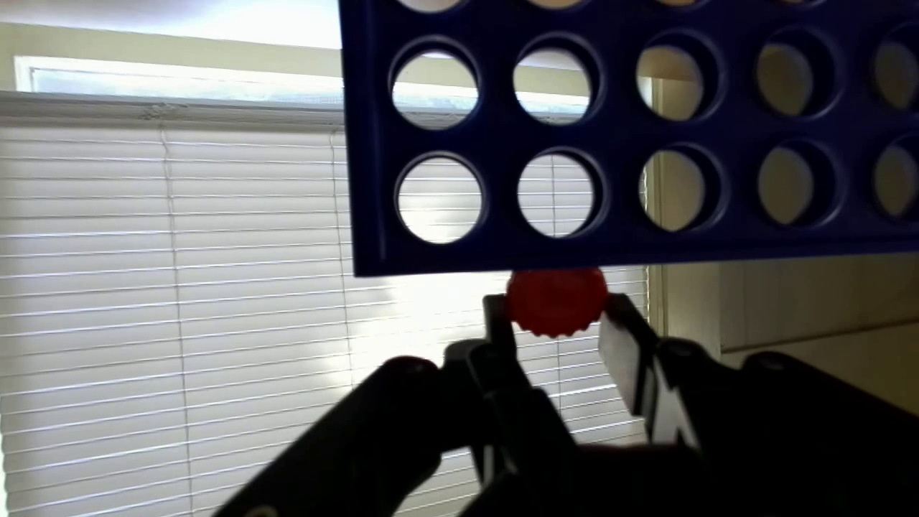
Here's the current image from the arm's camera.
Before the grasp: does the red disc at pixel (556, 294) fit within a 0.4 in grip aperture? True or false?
false
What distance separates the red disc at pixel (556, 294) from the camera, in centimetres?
approx. 15.3 cm
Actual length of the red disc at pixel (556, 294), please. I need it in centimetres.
approx. 2.9 cm
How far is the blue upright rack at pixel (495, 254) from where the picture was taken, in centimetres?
approx. 14.7 cm
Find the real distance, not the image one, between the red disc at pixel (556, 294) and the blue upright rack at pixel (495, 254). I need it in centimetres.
approx. 2.2 cm
